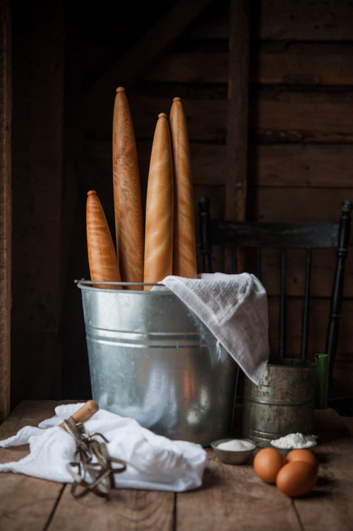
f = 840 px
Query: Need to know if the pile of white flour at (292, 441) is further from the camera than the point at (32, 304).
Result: no
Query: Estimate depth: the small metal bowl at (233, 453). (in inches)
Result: 48.9 in or so.
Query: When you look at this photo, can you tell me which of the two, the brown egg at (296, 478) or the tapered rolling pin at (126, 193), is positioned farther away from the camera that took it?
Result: I think the tapered rolling pin.
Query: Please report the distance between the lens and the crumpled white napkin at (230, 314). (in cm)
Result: It's about 127.8 cm away.
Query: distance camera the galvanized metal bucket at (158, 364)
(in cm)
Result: The depth is 128.8 cm.
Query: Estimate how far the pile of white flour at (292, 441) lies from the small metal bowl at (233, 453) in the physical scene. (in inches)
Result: It's about 3.7 in.
